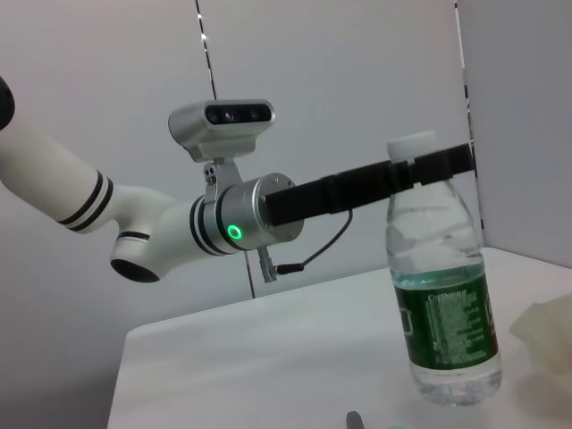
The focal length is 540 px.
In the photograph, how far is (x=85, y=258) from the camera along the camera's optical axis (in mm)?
796

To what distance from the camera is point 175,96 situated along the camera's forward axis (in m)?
0.799

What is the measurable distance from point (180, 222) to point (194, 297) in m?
0.367

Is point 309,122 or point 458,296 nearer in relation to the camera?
point 458,296

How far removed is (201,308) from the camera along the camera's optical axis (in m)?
0.844

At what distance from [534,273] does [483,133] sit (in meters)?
0.244

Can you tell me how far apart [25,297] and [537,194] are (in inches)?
29.37

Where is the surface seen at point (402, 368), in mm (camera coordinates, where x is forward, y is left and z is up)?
(533, -108, -149)

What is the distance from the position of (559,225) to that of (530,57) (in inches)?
9.07

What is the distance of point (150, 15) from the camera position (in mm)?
775

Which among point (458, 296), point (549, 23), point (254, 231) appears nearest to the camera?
point (458, 296)

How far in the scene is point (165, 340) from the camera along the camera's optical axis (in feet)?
2.391

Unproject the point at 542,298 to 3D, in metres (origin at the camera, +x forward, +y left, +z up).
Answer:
(0.658, -0.302, -0.099)

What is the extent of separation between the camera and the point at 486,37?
808 millimetres

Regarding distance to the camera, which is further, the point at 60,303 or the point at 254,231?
the point at 60,303

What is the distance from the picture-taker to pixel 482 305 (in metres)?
0.377

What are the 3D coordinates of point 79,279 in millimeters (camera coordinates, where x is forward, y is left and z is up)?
(797, 310, -92)

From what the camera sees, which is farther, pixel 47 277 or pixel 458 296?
pixel 47 277

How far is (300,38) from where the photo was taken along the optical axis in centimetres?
82.2

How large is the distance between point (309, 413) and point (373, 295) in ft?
1.043

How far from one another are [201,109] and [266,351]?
1.025 feet

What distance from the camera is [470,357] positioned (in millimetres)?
375

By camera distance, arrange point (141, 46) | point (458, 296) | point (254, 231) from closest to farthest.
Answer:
point (458, 296) < point (254, 231) < point (141, 46)
